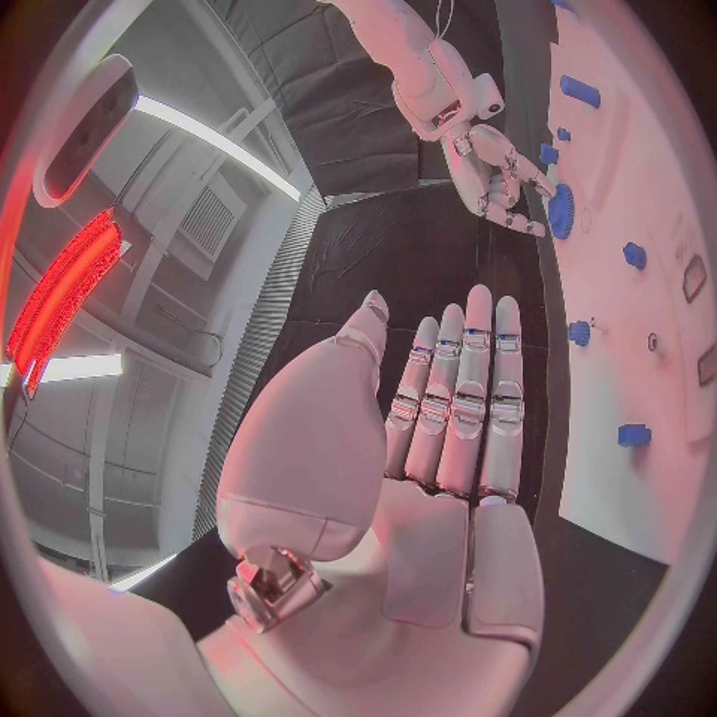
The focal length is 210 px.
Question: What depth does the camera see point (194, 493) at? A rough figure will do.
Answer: 137 centimetres

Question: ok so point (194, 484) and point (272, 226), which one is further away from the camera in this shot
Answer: Point (272, 226)

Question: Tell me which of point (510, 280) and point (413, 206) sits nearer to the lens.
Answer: Point (510, 280)

